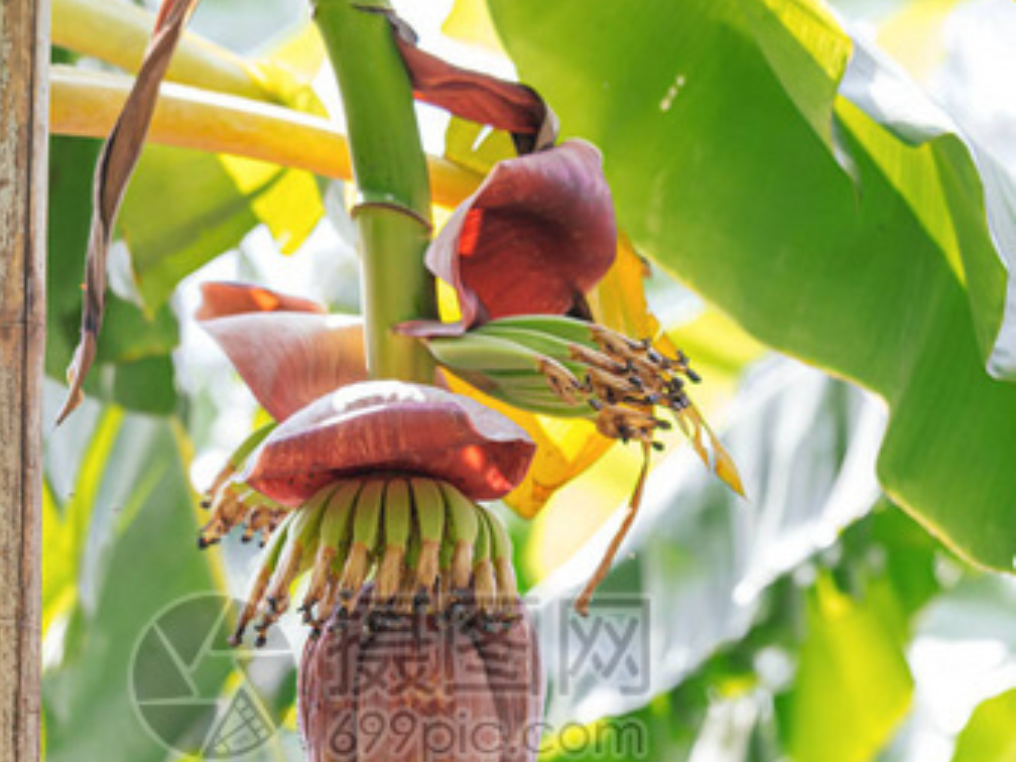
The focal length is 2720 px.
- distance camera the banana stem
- Around 1.29 m
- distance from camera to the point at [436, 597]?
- Around 1.22 m
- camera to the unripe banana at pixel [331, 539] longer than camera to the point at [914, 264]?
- No
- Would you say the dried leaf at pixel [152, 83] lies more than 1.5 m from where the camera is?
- No
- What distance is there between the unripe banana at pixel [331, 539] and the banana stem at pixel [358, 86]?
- Around 0.22 m
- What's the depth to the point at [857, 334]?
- Around 1.70 m
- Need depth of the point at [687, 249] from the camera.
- Around 1.76 m
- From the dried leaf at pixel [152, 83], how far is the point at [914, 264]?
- Around 0.64 m
